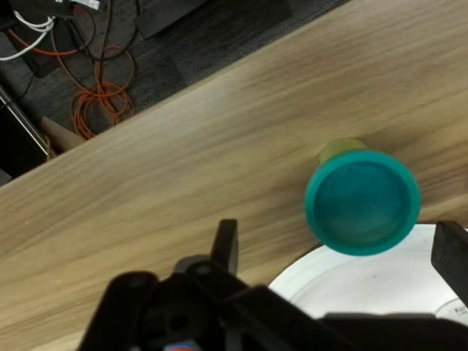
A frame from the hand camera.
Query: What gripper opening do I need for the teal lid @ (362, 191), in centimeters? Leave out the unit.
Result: 5.0
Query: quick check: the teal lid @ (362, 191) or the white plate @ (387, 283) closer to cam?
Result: teal lid
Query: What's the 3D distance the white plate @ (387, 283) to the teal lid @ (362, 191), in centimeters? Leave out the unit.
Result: 10.0
